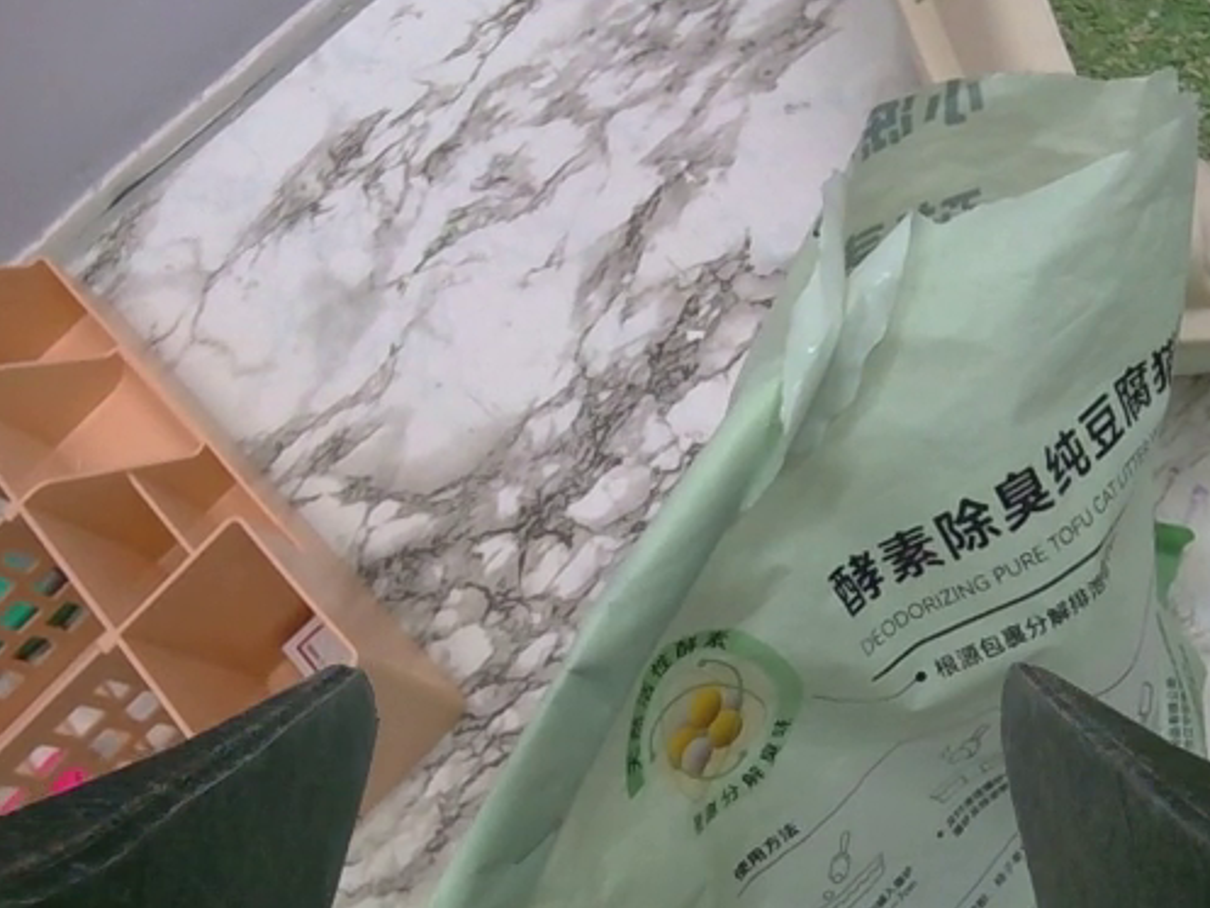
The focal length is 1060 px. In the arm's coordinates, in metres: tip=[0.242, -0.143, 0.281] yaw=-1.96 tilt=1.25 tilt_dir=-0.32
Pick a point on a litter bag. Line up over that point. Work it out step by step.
Litter bag: at (736, 877)
Going straight down, the gripper lands at: (796, 797)
Gap right in the picture ≈ -0.016 m
Gap up in the picture ≈ -0.017 m
Picture right, in the arm's axes = (cos(yaw), sin(yaw)) = (cos(-1.96), sin(-1.96)) = (-0.379, -0.925)
Picture up, in the arm's axes = (-sin(yaw), cos(yaw)) = (0.925, -0.379)
Move = gap right × picture right + gap up × picture up = -0.016 × (-0.379, -0.925) + (-0.017) × (0.925, -0.379) = (-0.010, 0.021) m
New position = tip + move = (0.242, -0.143) + (-0.010, 0.021) = (0.232, -0.122) m
Length of the move = √((-0.010)² + 0.021²) = 0.023 m
Lined up already (within 0.02 m)? 0.023 ≥ 0.02, so no
